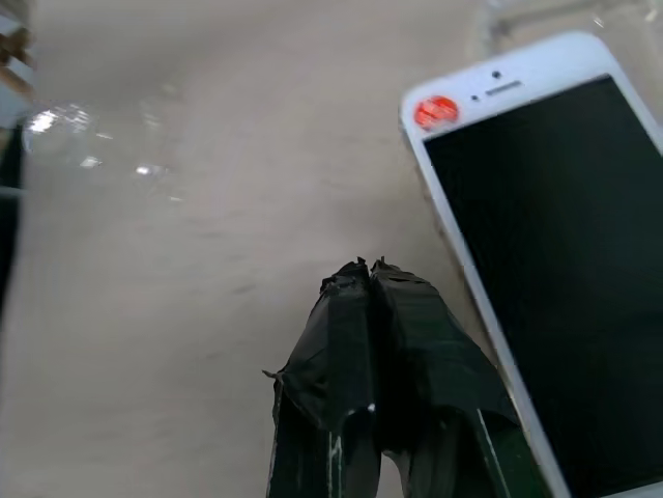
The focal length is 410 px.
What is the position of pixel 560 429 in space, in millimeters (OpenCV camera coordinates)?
(52, 40, 89)

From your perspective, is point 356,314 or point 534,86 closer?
point 356,314

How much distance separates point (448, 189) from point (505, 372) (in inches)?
1.87

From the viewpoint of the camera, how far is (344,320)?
6.8cm

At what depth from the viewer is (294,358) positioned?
0.209 ft

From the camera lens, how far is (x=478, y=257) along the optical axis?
103 mm

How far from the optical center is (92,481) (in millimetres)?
109

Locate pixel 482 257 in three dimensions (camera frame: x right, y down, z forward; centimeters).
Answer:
(3.9, 0.2, 10.3)

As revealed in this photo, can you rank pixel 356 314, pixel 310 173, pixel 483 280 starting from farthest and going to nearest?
pixel 310 173
pixel 483 280
pixel 356 314

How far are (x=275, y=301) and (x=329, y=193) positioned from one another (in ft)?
0.113

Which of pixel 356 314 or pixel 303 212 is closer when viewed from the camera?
pixel 356 314

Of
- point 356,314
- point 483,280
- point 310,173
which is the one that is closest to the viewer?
point 356,314

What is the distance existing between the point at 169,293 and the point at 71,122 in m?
0.078

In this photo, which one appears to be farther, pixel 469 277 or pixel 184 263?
pixel 184 263

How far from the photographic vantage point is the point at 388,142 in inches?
4.70

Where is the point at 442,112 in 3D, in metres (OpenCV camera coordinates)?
(0.033, -0.038, 0.115)

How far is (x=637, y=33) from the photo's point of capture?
0.112m

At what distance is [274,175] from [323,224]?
0.075 ft

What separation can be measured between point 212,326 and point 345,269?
0.141ft

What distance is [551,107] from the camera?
4.27 inches

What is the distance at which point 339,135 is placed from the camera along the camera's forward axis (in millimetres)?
123

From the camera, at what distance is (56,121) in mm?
148

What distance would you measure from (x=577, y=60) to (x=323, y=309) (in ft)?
0.324
